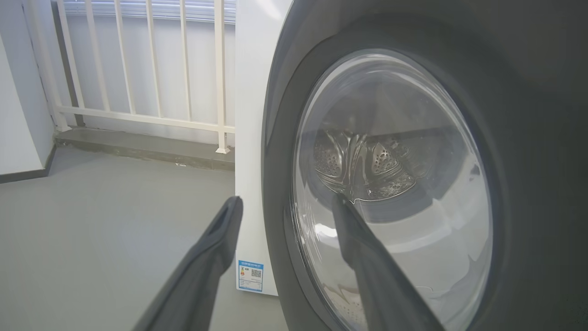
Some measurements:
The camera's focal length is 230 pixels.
pixel (75,31) distance from lens (inches) = 42.6
pixel (58,220) vs pixel (87,262) depth delta (inches) = 5.4
d(pixel (75,31), pixel (59,68)) (inches) = 9.0
depth at pixel (59,68) (inches) = 45.3
